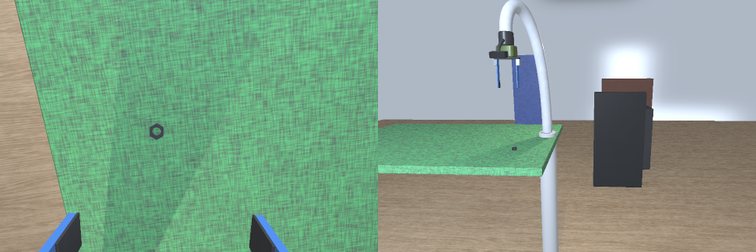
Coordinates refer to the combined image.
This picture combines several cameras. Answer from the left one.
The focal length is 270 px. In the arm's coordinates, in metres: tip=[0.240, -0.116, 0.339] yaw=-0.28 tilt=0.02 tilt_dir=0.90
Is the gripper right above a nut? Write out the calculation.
Nut: at (152, 132)
Spot straight below the gripper: (166, 135)
Gap right in the image ≈ -0.020 m
Gap up in the image ≈ 0.005 m
Image right, in the arm's axes = (cos(yaw), sin(yaw)) = (cos(-0.28), sin(-0.28)) = (0.961, -0.276)
Image up, in the arm's axes = (-sin(yaw), cos(yaw)) = (0.276, 0.961)
Move = gap right × image right + gap up × image up = -0.020 × (0.961, -0.276) + 0.005 × (0.276, 0.961) = (-0.018, 0.010) m
Goal = tip + move = (0.240, -0.116) + (-0.018, 0.010) = (0.222, -0.106) m
Length of the move = √((-0.018)² + 0.010²) = 0.021 m
Lined up (within 0.02 m)? 0.021 ≥ 0.02, so no
